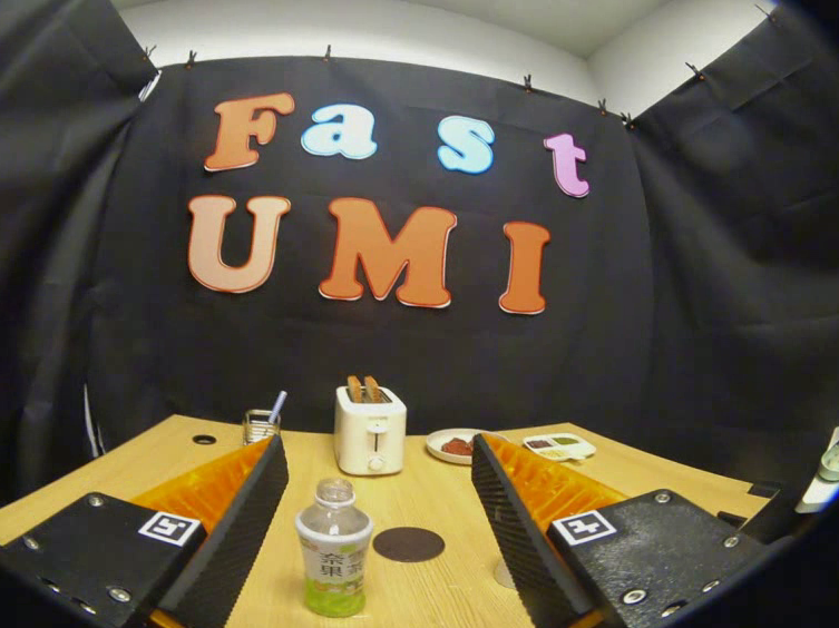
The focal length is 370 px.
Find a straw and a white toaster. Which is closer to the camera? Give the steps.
Straw: pixel (280, 403), depth: about 69.1 cm
White toaster: pixel (370, 429), depth: about 57.7 cm
Depths: 57.7 < 69.1
Closer to the camera: white toaster
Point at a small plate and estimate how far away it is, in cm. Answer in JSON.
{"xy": [455, 445], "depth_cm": 67.2}
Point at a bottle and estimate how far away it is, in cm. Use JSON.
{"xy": [334, 549], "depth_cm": 21.0}
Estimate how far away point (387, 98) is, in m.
1.020
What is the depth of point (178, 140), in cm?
93.2
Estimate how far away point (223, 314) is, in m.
0.871
